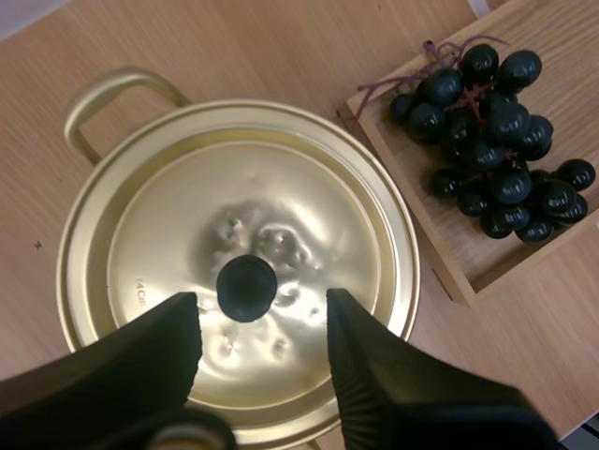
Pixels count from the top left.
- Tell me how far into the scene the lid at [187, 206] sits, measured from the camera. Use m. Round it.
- 0.17 metres
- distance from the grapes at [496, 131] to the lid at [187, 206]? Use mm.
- 166 millimetres
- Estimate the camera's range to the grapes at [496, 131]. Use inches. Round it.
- 8 inches
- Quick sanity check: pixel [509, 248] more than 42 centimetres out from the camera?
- no
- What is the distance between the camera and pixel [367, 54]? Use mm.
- 252 millimetres
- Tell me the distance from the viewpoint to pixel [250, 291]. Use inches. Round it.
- 6 inches
